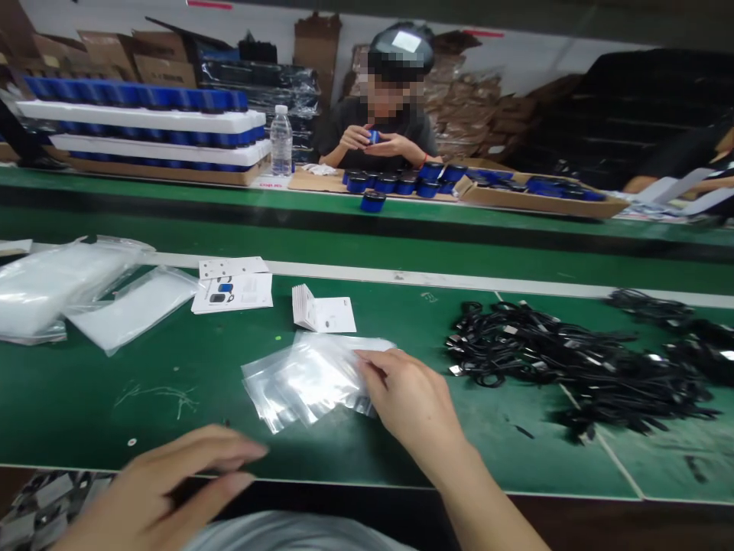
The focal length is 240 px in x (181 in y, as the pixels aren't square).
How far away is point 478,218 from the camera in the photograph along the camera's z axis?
0.760m

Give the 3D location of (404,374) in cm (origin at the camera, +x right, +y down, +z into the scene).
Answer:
(2.9, 11.1, 21.3)

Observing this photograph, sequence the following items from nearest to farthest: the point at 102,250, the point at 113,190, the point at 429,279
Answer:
1. the point at 102,250
2. the point at 429,279
3. the point at 113,190

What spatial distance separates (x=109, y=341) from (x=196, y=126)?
65.0 cm

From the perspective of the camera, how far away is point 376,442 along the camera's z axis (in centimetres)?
23.8

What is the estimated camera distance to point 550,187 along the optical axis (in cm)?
91.5

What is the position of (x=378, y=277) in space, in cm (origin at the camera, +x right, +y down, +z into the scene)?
(1.6, 0.4, 42.6)

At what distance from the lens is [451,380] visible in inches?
12.36

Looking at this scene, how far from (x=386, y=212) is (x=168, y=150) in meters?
0.626

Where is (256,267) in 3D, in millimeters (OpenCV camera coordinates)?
(-180, -18, 364)

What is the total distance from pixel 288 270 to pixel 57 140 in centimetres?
82.3

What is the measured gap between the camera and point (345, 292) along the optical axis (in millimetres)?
380

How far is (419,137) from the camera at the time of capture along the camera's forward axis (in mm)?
907

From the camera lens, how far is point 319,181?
762 mm

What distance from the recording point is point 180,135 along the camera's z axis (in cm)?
53.6

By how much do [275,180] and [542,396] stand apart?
2.824 ft

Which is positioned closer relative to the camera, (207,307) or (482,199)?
(207,307)

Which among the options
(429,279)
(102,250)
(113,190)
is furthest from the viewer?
(113,190)

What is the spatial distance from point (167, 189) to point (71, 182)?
25.4 centimetres

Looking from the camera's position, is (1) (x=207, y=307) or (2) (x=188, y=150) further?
(2) (x=188, y=150)

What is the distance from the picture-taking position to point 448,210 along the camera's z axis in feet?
2.520

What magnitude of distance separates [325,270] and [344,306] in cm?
9.5

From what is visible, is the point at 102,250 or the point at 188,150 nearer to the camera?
the point at 102,250
